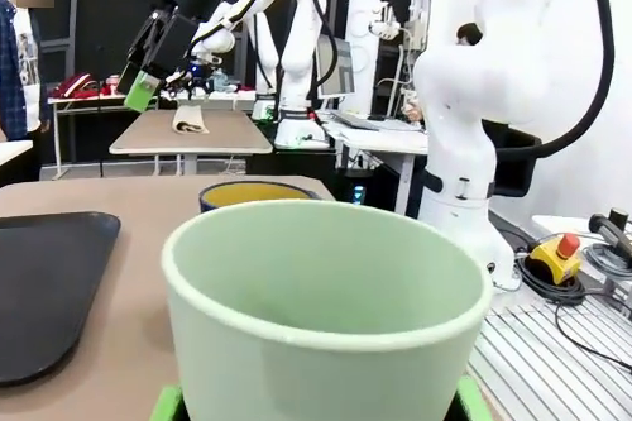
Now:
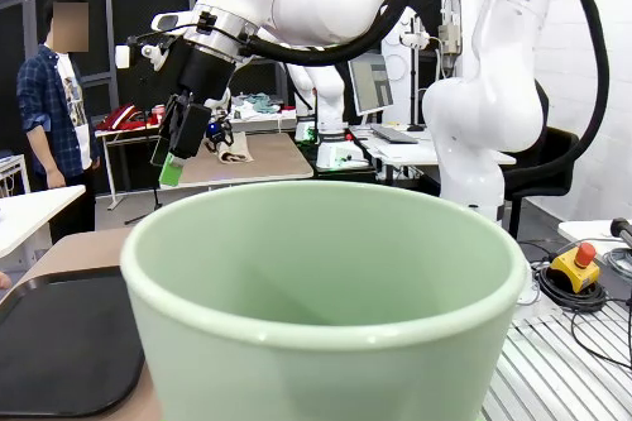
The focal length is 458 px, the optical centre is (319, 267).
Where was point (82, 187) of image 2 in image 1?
[29, 143]
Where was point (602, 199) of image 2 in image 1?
[557, 204]
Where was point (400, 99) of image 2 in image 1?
[360, 88]
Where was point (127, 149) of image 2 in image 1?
[76, 120]
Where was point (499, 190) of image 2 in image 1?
[491, 166]
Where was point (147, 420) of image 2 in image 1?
[90, 393]
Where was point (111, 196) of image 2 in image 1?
[57, 167]
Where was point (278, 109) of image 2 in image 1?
[235, 89]
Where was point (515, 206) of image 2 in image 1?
hidden
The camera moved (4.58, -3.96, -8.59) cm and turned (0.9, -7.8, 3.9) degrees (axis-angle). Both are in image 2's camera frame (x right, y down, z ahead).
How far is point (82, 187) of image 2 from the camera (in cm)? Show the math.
In image 1: (29, 143)
Lens distortion: too large to triangulate
Depth by eye ~ 131.3 cm
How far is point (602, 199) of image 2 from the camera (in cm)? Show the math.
In image 1: (557, 204)
Lens distortion: too large to triangulate
Depth by eye ~ 264.7 cm
